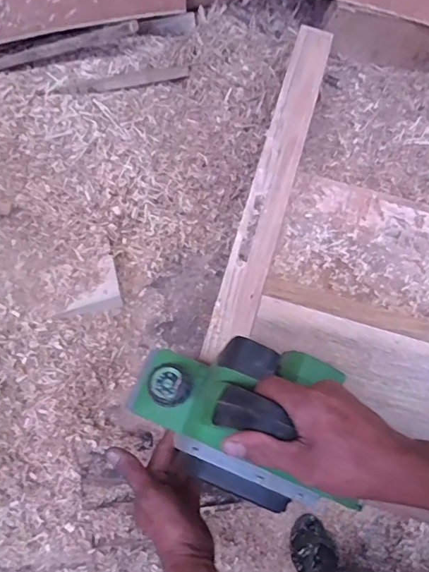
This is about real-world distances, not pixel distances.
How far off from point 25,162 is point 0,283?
17.5cm

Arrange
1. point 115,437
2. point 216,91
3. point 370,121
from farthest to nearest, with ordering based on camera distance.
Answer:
point 370,121 > point 216,91 > point 115,437

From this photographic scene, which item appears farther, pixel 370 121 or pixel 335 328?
pixel 370 121

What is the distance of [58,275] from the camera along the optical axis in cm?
64.1

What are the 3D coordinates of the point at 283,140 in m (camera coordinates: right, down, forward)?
(0.090, -0.184, 0.625)

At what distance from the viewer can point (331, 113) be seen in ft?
2.537

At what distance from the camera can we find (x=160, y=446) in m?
0.508

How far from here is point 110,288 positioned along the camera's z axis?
0.654 meters

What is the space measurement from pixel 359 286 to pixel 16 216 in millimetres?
491

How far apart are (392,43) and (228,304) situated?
19.36 inches

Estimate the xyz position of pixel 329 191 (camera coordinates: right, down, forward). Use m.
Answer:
(0.177, -0.140, 0.728)

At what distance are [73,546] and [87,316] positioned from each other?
31.9 centimetres

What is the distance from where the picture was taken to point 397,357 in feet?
1.739

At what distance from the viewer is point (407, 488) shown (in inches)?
12.39

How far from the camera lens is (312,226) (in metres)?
0.706

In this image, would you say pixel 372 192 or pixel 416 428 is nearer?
pixel 416 428

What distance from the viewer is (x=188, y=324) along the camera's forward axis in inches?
26.67

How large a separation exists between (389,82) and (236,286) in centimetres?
45.1

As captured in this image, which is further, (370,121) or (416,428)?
(370,121)

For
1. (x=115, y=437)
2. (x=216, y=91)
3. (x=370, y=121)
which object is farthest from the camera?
(x=370, y=121)

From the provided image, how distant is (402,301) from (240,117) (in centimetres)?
35.0

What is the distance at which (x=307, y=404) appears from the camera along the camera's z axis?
343 mm

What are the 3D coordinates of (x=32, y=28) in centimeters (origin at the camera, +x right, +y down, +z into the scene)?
(-25.1, -35.0, 70.6)
